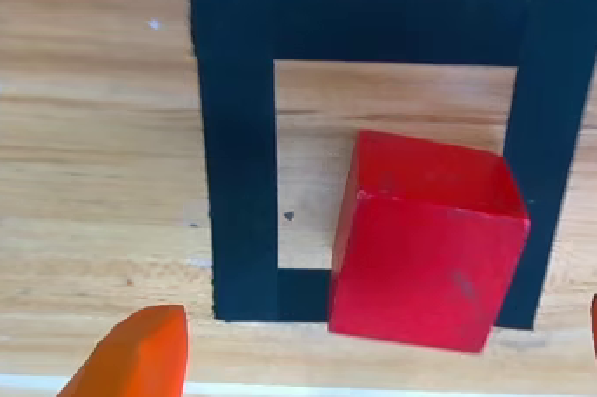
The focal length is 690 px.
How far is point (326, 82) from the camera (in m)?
0.179
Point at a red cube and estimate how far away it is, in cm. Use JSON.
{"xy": [432, 222], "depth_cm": 15.4}
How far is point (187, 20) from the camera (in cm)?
17.0
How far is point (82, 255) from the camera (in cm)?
20.7
